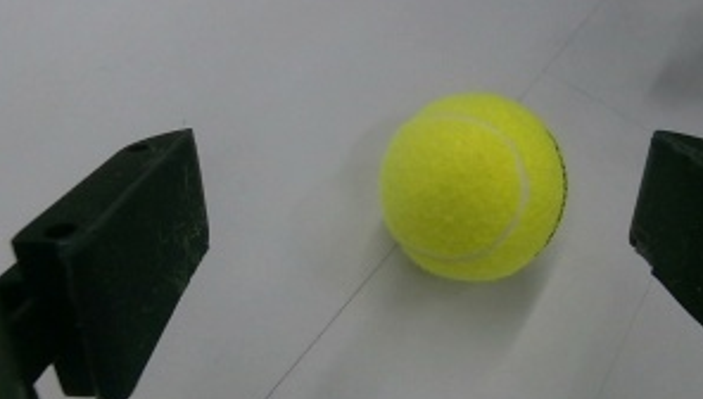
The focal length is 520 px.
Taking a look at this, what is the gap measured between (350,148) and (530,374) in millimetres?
116

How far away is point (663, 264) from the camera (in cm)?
8.7

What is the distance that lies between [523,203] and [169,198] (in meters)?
0.105

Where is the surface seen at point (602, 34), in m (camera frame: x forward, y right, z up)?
(0.291, 0.147, 0.097)

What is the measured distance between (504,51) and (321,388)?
200mm

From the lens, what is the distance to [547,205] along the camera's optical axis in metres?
0.158

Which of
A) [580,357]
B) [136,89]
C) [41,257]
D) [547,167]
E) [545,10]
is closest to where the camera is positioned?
[41,257]

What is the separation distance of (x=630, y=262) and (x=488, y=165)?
10.0cm

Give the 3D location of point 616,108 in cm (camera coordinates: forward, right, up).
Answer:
(25.8, 13.8, 4.8)

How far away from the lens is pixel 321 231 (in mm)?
203

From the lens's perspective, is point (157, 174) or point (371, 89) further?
point (371, 89)

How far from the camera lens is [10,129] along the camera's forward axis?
0.705 ft

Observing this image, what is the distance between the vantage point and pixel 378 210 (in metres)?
0.211

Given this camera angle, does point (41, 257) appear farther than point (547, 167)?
No

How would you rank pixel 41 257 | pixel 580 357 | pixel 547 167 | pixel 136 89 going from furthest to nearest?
1. pixel 136 89
2. pixel 580 357
3. pixel 547 167
4. pixel 41 257

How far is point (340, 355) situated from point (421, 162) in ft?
0.235

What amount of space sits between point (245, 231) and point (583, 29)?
227 mm

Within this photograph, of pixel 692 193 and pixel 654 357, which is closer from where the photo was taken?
pixel 692 193

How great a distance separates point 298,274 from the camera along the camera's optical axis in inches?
7.58

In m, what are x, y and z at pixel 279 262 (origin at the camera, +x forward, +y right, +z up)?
(0.195, -0.027, -0.024)

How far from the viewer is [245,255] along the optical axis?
19.5 cm

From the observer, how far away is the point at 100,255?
0.069 metres

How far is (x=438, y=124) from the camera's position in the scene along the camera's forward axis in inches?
6.41
